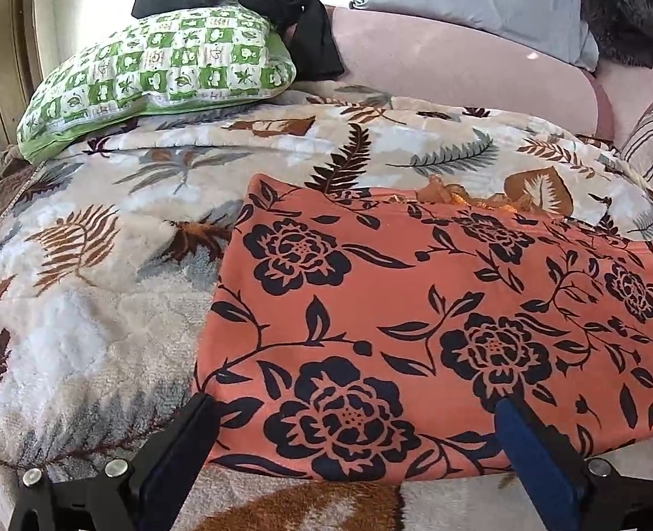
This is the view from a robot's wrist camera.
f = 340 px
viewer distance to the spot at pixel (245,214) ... 27.1 centimeters
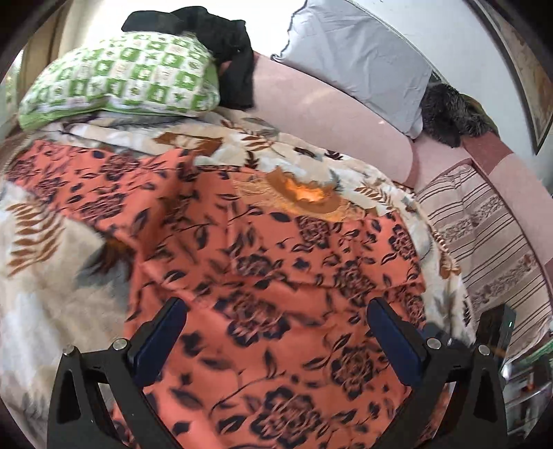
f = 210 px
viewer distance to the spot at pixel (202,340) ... 16.9 centimeters
